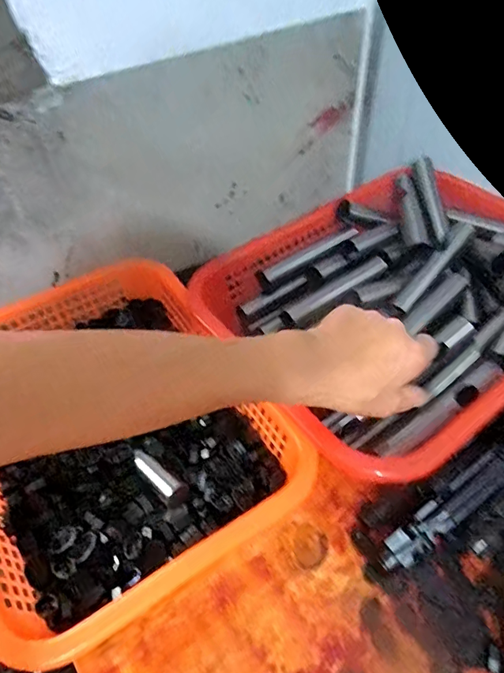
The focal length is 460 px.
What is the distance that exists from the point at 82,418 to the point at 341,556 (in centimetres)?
25.3

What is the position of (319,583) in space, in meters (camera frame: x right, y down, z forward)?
(0.055, 0.201, 0.375)

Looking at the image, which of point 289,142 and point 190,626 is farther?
point 289,142

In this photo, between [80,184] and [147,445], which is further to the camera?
[80,184]

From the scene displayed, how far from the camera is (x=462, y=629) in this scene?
1.137 ft

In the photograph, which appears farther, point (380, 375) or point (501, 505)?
point (501, 505)

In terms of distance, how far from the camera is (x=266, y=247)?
51.7 centimetres

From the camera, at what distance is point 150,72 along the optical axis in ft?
1.529

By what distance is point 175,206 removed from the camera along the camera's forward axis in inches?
22.42

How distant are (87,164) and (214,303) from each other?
0.638 ft

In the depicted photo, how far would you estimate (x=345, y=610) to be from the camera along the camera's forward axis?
363 mm

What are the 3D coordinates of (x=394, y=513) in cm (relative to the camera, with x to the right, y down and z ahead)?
(12.1, 15.0, 38.9)

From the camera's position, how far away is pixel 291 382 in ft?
1.022

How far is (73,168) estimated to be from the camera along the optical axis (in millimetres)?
473

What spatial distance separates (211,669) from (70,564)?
0.428ft

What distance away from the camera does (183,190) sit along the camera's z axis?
1.846 feet

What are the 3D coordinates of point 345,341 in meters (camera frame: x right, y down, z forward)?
(0.067, 0.004, 0.332)

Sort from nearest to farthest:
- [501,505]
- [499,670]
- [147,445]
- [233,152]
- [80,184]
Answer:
[499,670]
[501,505]
[147,445]
[80,184]
[233,152]

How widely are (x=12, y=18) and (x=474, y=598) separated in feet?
1.834

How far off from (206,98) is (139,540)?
17.74 inches

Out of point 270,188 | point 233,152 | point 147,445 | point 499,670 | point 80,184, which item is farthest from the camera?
point 270,188

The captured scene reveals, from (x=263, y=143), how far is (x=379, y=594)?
511 mm

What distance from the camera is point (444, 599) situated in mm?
361
